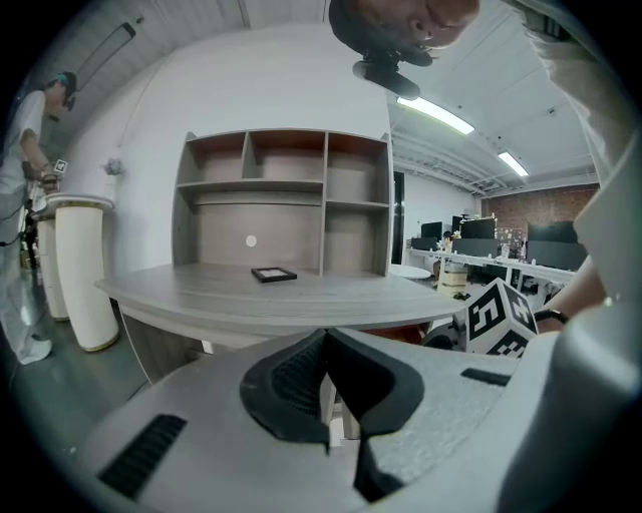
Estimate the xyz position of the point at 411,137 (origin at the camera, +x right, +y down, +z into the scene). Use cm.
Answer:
(164.3, -216.8, 212.5)

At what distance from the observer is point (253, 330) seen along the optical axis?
0.686 feet

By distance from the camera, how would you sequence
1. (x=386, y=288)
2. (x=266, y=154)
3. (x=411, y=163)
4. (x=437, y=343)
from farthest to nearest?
(x=411, y=163) → (x=266, y=154) → (x=386, y=288) → (x=437, y=343)

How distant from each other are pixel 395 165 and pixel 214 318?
4.145 meters

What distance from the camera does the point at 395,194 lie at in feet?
11.055

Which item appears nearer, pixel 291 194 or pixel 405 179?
pixel 291 194

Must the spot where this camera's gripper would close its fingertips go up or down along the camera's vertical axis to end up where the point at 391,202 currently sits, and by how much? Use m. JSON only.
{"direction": "up", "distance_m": 0.257}

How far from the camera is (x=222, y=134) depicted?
0.445 meters

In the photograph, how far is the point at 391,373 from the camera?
0.054 metres

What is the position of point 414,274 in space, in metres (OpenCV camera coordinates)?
(0.625, 0.128, 0.928)

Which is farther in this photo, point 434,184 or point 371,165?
point 434,184

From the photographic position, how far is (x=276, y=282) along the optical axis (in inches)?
17.04

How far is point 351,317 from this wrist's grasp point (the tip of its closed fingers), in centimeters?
15.3

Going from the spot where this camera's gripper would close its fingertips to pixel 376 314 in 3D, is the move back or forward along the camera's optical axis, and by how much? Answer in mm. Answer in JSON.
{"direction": "forward", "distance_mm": 147}

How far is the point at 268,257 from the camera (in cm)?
64.2

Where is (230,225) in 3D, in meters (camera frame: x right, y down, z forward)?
(-0.411, -0.131, 0.607)

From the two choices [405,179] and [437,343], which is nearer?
[437,343]

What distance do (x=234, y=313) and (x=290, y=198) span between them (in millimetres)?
514

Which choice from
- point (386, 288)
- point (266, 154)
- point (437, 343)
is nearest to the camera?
point (437, 343)

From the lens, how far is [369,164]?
641mm

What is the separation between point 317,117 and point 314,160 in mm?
256

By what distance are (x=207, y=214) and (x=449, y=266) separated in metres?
3.303

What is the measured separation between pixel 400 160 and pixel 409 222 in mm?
1530

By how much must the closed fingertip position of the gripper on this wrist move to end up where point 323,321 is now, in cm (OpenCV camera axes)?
(-0.6, 5.3, 12.2)

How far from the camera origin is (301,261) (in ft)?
2.161

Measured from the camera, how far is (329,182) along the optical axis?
0.635 metres

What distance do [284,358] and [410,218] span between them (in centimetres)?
415.7
